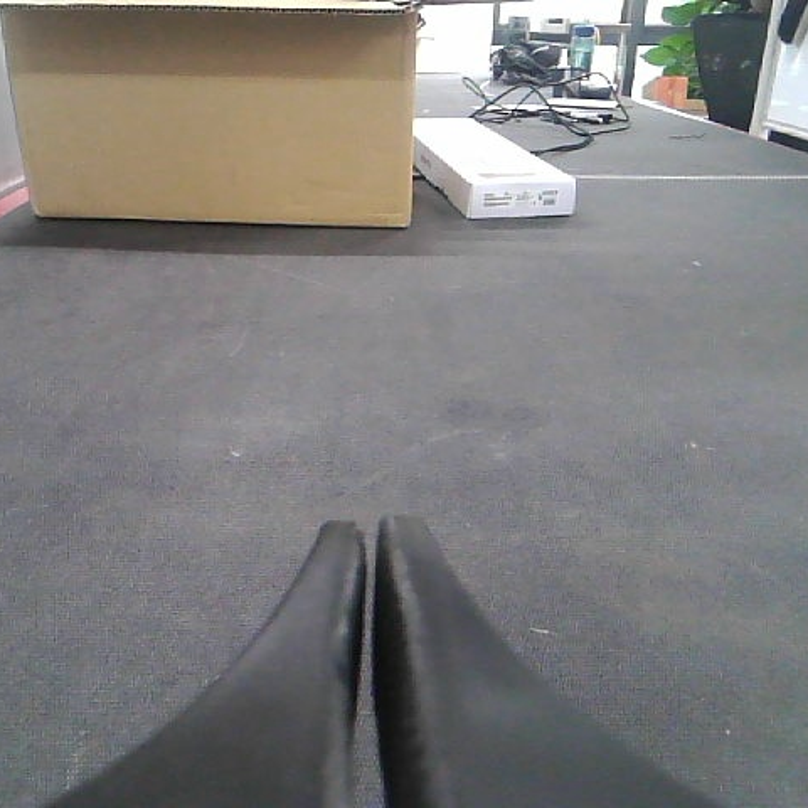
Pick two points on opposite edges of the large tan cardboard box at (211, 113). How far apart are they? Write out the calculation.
Real size ≈ 43.4 cm
Endpoints: (17, 113), (411, 113)
Apparent size = 411 − 17 = 394 px
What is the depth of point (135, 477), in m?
0.441
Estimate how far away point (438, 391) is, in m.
0.537
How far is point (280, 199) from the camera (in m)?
0.840
